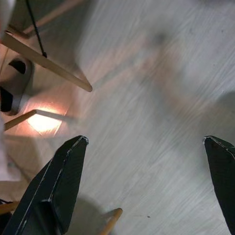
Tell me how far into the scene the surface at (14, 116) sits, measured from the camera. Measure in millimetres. Approx. 842 millimetres
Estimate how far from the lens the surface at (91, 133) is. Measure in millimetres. Approx. 744 millimetres
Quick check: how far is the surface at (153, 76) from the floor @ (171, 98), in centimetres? Approx. 8.5 centimetres
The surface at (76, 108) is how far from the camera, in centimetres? Approx. 75.6 centimetres
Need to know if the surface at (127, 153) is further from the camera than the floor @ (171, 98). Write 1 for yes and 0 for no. 1
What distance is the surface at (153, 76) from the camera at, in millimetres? Approx. 614 millimetres
